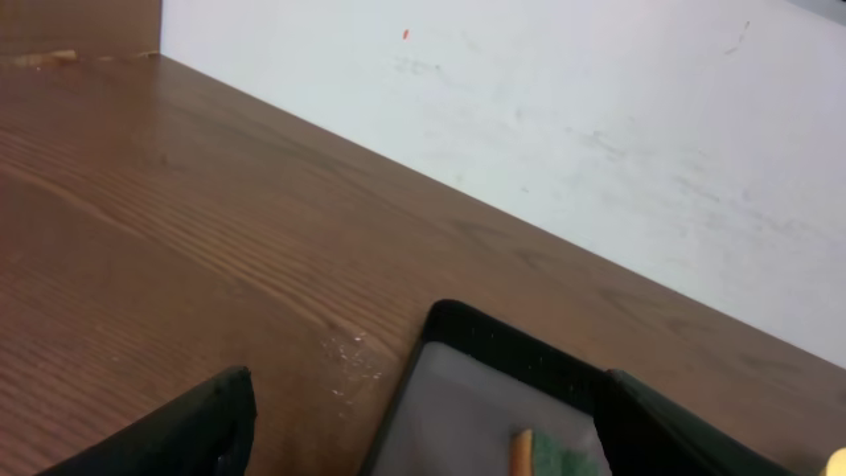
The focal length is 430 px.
sideways offset of the small black rectangular tray at (502, 340) from fingertips: Right 6.2 centimetres
the small black rectangular tray at (502, 340) offset from the fingertips along pointing direction: 20.5 centimetres
